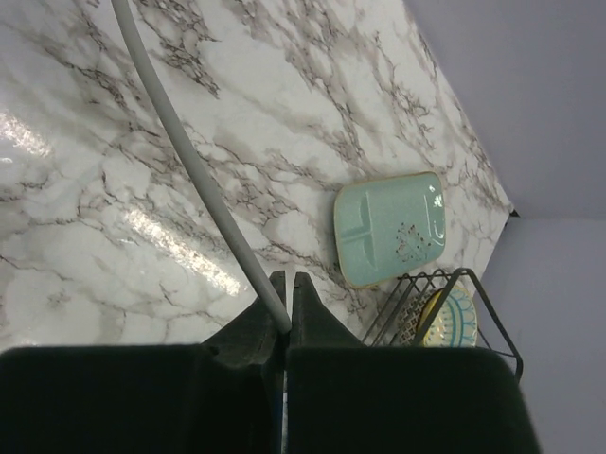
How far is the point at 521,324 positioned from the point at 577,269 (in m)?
0.140

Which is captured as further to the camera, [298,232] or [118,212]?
[298,232]

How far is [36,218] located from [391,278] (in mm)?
399

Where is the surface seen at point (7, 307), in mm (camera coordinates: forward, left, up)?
(286, 232, -61)

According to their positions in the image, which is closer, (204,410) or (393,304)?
(204,410)

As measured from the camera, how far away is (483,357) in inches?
1.31

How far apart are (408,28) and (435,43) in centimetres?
5.5

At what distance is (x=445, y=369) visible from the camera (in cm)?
3.2

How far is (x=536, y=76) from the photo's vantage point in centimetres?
52.5

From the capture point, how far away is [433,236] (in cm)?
57.3

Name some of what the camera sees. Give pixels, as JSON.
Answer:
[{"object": "cable", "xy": [189, 151]}]

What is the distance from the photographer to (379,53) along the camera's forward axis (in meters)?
0.509

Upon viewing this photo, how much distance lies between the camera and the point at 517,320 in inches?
25.90

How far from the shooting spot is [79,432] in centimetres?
2.9

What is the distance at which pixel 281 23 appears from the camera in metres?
0.416

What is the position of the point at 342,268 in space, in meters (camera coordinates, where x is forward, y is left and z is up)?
(0.459, -0.045, -0.048)

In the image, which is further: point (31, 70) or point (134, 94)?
point (134, 94)

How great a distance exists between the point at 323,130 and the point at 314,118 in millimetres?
19
